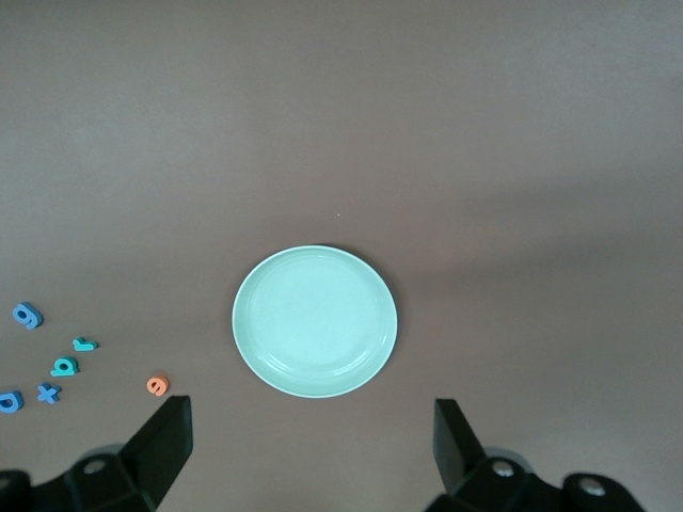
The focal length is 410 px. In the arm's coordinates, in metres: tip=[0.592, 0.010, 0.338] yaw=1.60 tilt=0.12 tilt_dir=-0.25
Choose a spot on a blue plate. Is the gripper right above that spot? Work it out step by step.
Blue plate: at (316, 322)
Going straight down, the gripper lands at: (341, 242)
Gap right in the picture ~ -0.033 m
Gap up in the picture ~ -0.102 m
Picture right, in the arm's axes = (cos(yaw), sin(yaw)) = (cos(1.60), sin(1.60)) = (-0.029, 1.000)
Picture up, in the arm's axes = (-sin(yaw), cos(yaw)) = (-1.000, -0.029)
Move = gap right * picture right + gap up * picture up = -0.033 * (-0.029, 1.000) + (-0.102) * (-1.000, -0.029) = (0.103, -0.030) m
New position = tip + move = (0.592, 0.010) + (0.103, -0.030) = (0.695, -0.020) m
Length of the move = sqrt(0.103**2 + (-0.030)**2) = 0.107 m
Lined up (within 0.02 m)? 0.107 >= 0.02, so no
